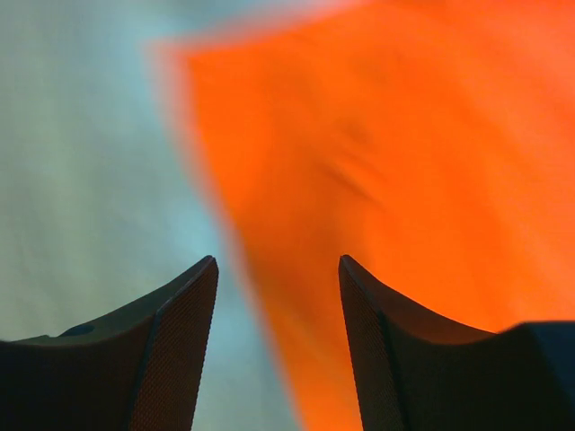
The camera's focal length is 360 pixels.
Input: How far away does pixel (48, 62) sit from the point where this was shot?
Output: 17.8 centimetres
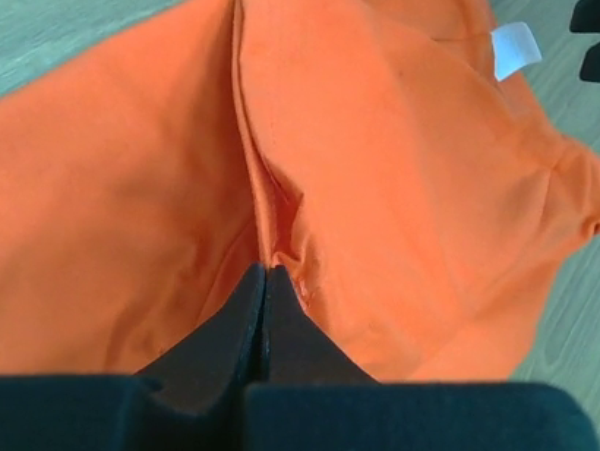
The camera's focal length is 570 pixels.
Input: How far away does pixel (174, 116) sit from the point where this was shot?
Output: 20.0 centimetres
